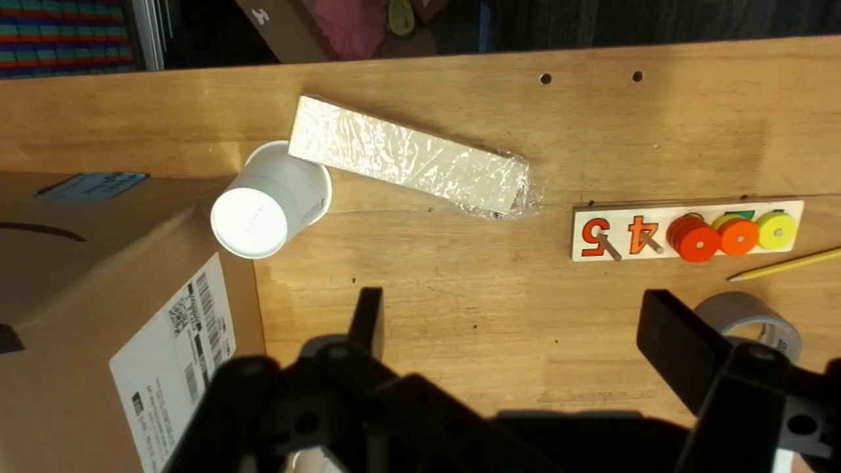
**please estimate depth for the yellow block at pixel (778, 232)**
Looks like 0.474 metres.

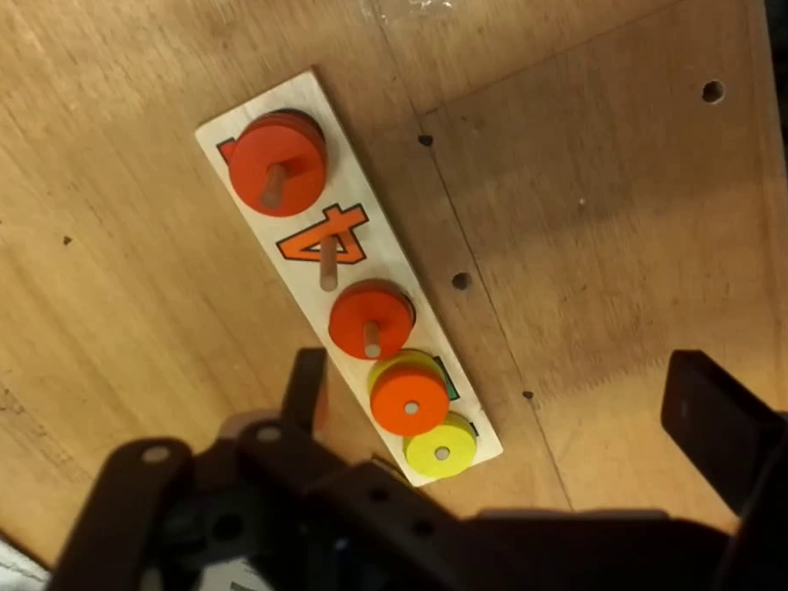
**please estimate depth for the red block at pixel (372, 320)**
Looks like 0.278 metres.

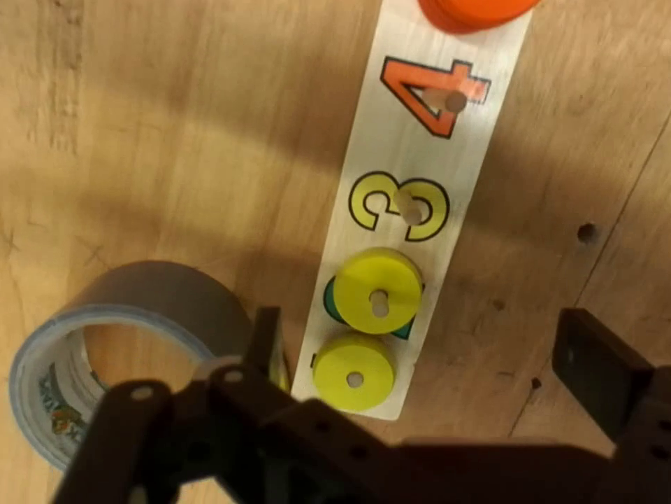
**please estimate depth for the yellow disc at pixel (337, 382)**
Looks like 0.231 metres.

